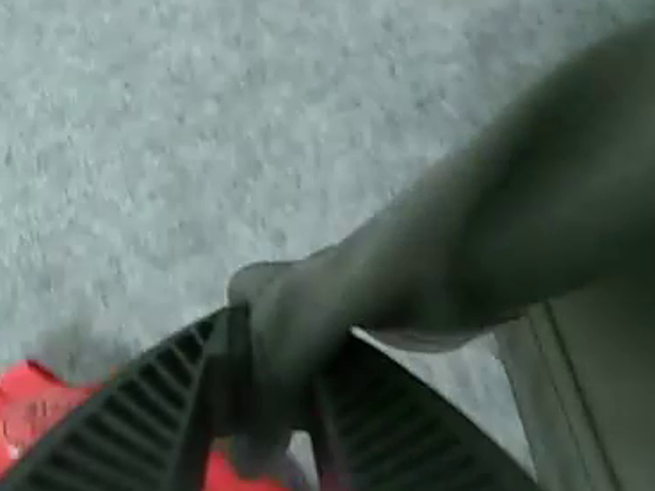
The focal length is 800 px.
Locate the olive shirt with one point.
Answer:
[595, 191]

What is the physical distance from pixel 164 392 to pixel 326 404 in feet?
0.07

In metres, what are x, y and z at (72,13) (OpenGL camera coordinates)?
(-0.118, 0.107, -0.364)

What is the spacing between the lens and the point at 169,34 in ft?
1.11

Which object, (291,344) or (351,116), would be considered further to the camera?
(351,116)

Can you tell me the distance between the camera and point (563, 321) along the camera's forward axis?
23.6 centimetres

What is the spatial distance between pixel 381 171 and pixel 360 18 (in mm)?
62

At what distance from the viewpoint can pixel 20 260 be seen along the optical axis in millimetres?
350

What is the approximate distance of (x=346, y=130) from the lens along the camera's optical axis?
29.7 centimetres

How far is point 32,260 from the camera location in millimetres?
347

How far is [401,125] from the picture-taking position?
289 mm

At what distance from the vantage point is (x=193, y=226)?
31.7cm

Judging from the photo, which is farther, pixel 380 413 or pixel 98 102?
pixel 98 102

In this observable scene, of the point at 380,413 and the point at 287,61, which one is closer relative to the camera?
the point at 380,413

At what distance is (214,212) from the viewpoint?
314 mm

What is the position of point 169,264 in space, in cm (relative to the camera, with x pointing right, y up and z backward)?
(-6.3, -0.7, -31.8)

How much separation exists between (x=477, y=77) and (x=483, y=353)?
3.75 inches

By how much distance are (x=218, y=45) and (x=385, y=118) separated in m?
0.08
